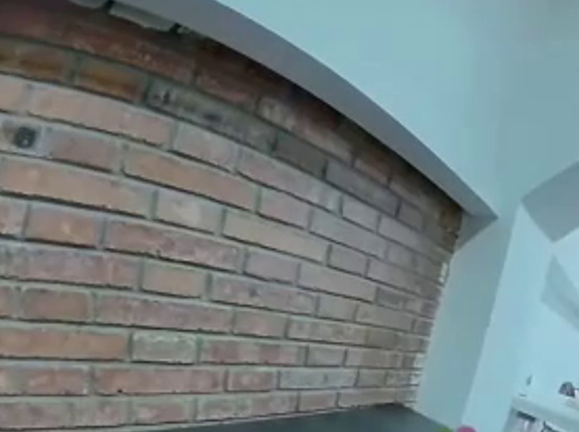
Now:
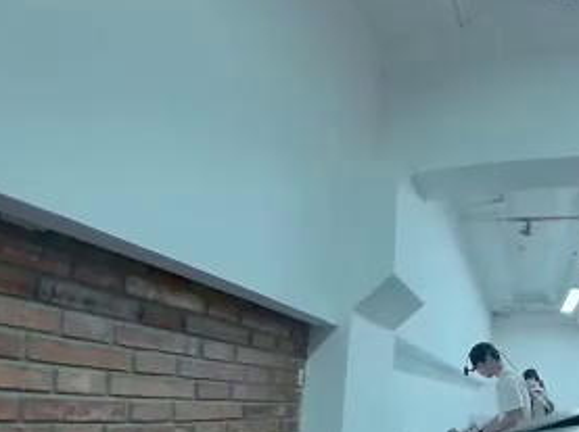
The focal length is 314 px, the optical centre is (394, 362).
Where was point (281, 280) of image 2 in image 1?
[448, 138]
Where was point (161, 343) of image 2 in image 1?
[295, 186]
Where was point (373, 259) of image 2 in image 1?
[549, 145]
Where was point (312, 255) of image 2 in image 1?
[483, 123]
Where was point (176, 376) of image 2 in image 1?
[307, 231]
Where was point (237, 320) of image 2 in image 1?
[386, 182]
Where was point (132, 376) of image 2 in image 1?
[254, 218]
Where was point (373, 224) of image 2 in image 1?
[554, 103]
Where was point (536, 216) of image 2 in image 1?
out of view
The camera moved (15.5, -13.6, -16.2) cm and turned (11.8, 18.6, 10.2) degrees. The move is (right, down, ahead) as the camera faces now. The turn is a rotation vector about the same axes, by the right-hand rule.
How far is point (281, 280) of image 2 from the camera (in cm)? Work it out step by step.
Same point in image 1: (448, 138)
Lens distortion: too large to triangulate
Estimated depth ≈ 89.7 cm
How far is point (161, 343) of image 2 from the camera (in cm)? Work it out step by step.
Same point in image 1: (295, 186)
Lens distortion: too large to triangulate
Estimated depth ≈ 68.4 cm
